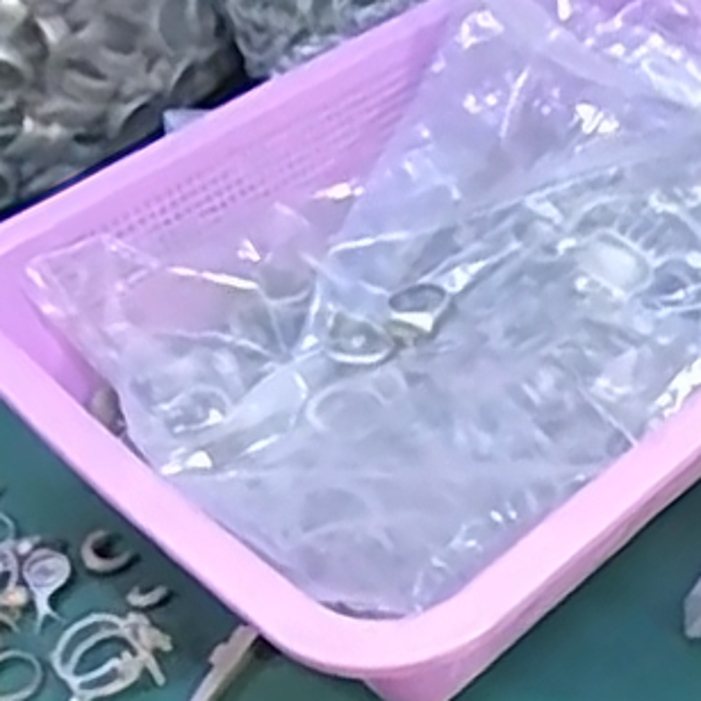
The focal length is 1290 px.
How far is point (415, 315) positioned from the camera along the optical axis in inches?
17.27

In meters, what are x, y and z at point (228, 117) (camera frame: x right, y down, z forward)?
(-0.041, -0.081, 0.469)

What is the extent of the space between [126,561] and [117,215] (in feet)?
0.374

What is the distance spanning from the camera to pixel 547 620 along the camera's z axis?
386 mm

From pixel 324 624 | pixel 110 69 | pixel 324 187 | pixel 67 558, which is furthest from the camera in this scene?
pixel 110 69

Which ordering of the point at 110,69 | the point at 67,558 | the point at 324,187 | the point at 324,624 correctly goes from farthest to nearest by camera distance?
1. the point at 110,69
2. the point at 324,187
3. the point at 67,558
4. the point at 324,624

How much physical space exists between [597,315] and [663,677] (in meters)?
0.116

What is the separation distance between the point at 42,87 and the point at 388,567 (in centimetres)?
29.4

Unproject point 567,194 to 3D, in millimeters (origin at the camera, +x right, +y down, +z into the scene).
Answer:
(76, -54, 449)

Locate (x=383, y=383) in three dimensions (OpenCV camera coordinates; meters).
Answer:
(0.011, 0.011, 0.423)

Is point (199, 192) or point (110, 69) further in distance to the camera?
point (110, 69)

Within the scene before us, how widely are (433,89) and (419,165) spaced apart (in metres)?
0.033

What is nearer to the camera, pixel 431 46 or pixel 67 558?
pixel 67 558

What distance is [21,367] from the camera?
0.390m

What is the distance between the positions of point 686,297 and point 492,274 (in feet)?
0.223

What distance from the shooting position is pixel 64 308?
0.433 m

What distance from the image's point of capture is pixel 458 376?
42.1 centimetres

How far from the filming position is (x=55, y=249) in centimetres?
43.1

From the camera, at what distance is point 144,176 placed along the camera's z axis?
0.454 metres

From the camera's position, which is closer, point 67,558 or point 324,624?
point 324,624

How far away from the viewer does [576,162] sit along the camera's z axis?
45.0cm

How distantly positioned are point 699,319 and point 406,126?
0.137m

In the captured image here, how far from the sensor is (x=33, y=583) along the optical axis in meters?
0.425
